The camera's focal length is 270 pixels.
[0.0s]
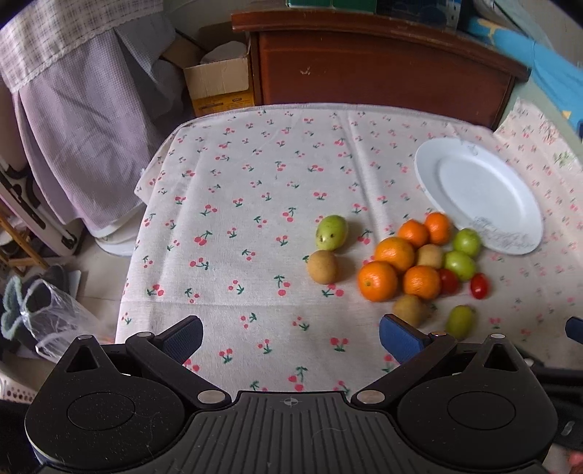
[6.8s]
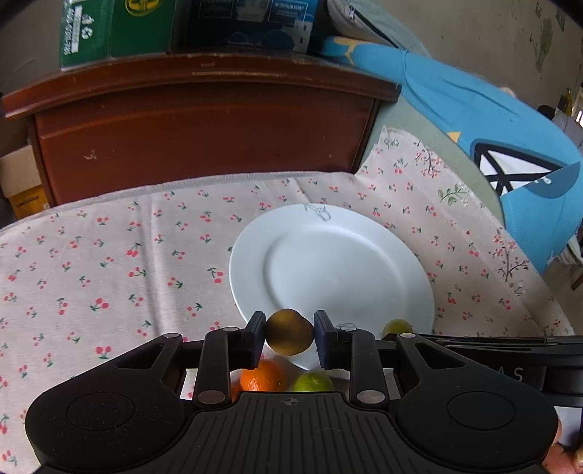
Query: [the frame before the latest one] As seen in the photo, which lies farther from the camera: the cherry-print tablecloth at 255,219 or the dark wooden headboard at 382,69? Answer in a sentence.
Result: Between the cherry-print tablecloth at 255,219 and the dark wooden headboard at 382,69, the greater distance from the camera belongs to the dark wooden headboard.
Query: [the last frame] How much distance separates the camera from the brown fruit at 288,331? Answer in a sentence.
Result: The distance between the lens and the brown fruit at 288,331 is 13.8 centimeters.
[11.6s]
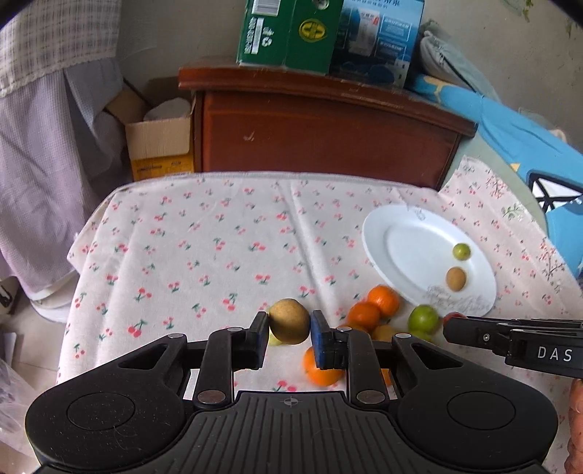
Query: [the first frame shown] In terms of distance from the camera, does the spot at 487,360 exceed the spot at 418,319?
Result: no
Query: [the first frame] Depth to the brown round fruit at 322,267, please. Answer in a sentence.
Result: The camera sees the brown round fruit at 322,267 at a depth of 21.1 centimeters.
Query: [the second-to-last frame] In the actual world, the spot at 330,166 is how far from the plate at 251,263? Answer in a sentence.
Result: The spot at 330,166 and the plate at 251,263 are 22.8 centimeters apart.
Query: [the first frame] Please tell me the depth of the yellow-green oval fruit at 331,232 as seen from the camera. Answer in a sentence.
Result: Looking through the camera, the yellow-green oval fruit at 331,232 is about 22.7 centimeters away.
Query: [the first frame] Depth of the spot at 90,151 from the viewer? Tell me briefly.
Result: The spot at 90,151 is at a depth of 38.7 centimeters.
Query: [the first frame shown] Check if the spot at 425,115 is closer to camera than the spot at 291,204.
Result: no
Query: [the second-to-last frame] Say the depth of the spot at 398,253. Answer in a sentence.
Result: Along the camera's viewing axis, the spot at 398,253 is 29.1 centimeters out.
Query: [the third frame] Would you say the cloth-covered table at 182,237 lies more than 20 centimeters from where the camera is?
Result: yes
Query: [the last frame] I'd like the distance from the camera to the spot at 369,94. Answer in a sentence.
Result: Judging by eye, the spot at 369,94 is 31.2 centimeters from the camera.
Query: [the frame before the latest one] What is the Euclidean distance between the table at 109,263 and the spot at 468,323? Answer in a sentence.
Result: The segment joining the table at 109,263 and the spot at 468,323 has a length of 37.6 centimeters.
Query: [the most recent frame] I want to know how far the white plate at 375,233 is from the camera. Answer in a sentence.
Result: The estimated depth of the white plate at 375,233 from the camera is 32.6 centimeters.
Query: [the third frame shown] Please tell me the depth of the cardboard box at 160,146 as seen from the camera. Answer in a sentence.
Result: The camera sees the cardboard box at 160,146 at a depth of 42.4 centimeters.
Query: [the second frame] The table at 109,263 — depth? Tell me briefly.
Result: The table at 109,263 sits 21.8 centimeters from the camera.
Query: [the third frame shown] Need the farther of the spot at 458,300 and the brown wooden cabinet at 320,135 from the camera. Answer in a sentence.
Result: Ranking the spot at 458,300 and the brown wooden cabinet at 320,135 by depth, the farther comes out as the brown wooden cabinet at 320,135.
